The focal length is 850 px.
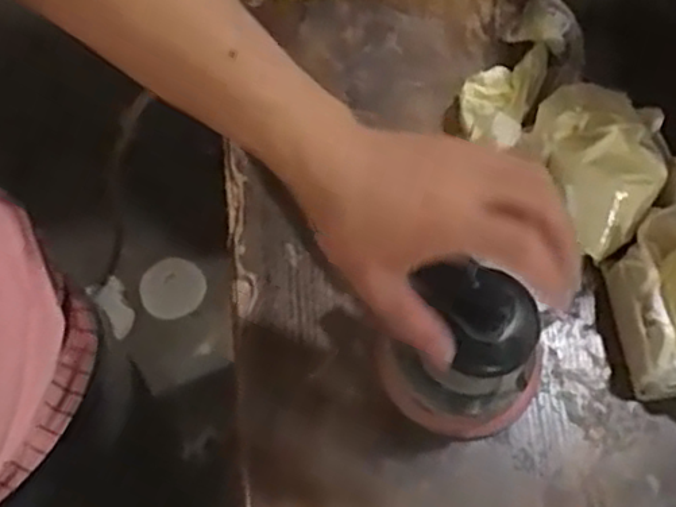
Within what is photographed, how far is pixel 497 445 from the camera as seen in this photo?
579 mm

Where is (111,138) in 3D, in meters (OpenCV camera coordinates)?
(-0.427, -0.217, 1.613)

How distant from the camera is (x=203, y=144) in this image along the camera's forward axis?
1635 millimetres

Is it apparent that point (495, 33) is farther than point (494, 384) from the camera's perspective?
Yes

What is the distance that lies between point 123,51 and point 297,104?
9.6cm

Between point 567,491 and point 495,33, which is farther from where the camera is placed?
point 495,33

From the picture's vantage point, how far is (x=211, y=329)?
156.6 centimetres

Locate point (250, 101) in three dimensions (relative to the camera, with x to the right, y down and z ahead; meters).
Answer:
(-0.046, -0.080, 0.449)

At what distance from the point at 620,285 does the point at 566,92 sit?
155 millimetres

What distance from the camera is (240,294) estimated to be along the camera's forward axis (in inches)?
24.16

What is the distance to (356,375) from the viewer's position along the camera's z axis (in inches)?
23.43

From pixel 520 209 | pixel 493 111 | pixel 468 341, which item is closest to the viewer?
pixel 520 209

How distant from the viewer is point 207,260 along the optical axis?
1.643 meters

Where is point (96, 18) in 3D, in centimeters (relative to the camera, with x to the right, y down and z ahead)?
(-12.6, -12.2, 44.6)

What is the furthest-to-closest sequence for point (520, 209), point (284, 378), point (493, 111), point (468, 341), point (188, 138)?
point (188, 138), point (493, 111), point (284, 378), point (468, 341), point (520, 209)

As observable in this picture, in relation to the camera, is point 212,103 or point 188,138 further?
point 188,138

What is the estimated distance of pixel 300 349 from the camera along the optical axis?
0.598m

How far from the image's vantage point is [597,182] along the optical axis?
604mm

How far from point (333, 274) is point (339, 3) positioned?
0.792 feet

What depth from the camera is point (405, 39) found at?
0.715 meters

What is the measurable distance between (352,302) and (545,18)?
0.293m

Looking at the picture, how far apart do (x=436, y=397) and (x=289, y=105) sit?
0.745 feet

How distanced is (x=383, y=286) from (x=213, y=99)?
135mm
